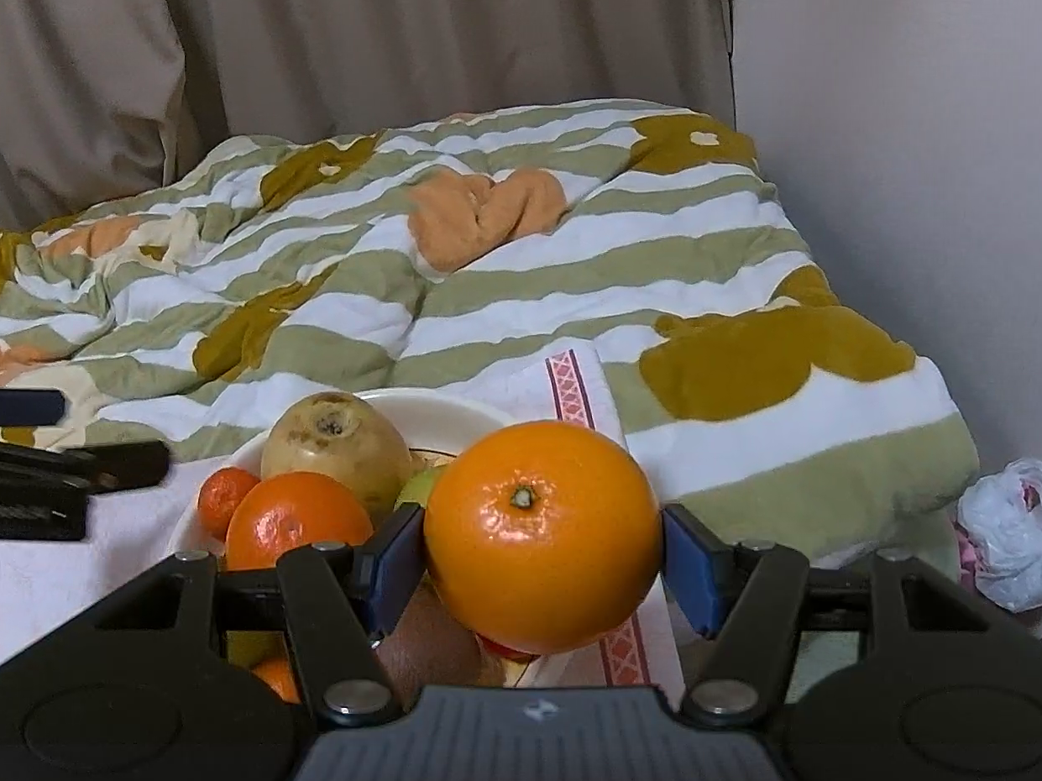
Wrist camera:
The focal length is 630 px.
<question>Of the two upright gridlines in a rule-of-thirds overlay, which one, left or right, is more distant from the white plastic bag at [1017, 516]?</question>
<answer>Left</answer>
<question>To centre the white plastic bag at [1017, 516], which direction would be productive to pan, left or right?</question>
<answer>Right</answer>
